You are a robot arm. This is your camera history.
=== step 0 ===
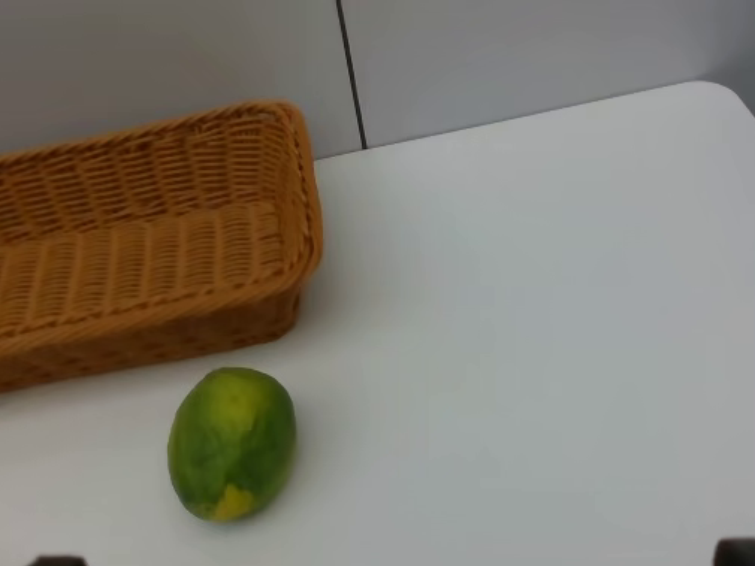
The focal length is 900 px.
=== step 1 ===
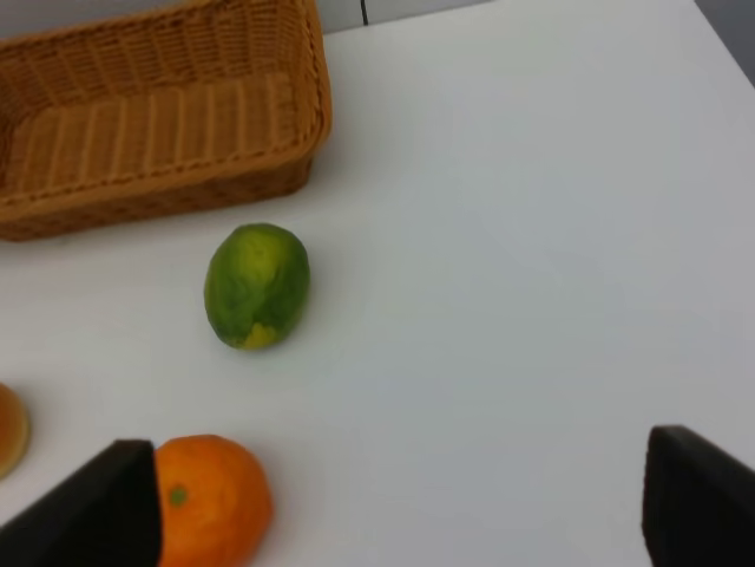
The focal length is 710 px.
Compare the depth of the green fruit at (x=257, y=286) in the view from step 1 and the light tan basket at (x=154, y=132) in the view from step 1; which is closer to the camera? the green fruit
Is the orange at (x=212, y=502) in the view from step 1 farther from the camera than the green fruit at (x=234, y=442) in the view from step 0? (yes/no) no
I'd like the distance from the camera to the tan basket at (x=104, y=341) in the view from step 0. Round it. 52 centimeters
